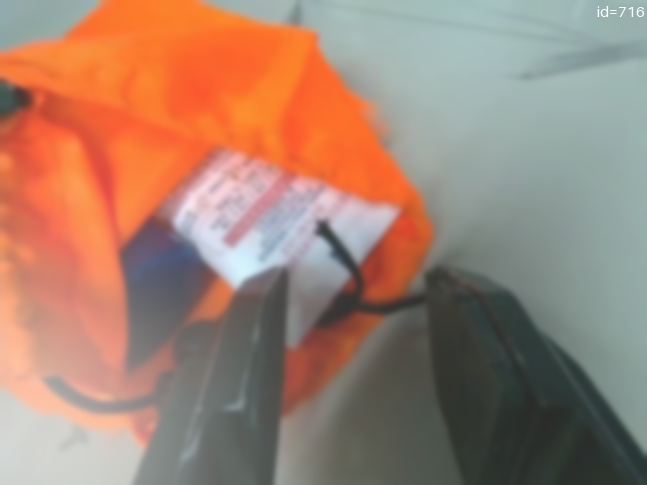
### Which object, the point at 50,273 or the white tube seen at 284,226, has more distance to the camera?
the white tube seen at 284,226

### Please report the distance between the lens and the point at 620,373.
0.084 m

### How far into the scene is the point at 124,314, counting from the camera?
0.101 m

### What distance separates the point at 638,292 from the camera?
0.094 m

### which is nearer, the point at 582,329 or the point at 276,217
the point at 582,329

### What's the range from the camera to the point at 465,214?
0.118 m

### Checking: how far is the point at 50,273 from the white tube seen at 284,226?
0.057 m

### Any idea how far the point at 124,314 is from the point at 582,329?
0.111 m

